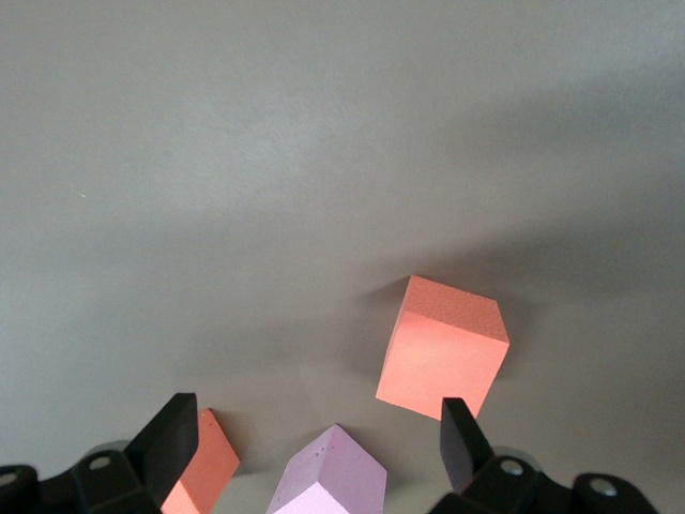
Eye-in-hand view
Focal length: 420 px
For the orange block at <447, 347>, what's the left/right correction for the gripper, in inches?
Roughly 2.6 in to the right for the orange block at <447, 347>.
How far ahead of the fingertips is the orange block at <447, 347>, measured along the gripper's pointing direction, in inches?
About 2.7 in, forward only.
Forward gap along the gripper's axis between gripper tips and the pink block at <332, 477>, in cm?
About 11.7 cm along the axis.
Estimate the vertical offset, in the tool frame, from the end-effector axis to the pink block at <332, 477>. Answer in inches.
For the arm to point straight at the pink block at <332, 477>, its up/down shift in the gripper's frame is 3.9 in down.
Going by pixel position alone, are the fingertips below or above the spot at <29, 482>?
The fingertips appear above the spot at <29, 482> in the picture.
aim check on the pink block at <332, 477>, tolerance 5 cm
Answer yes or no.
no
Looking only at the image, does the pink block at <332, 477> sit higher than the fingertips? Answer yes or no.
No.
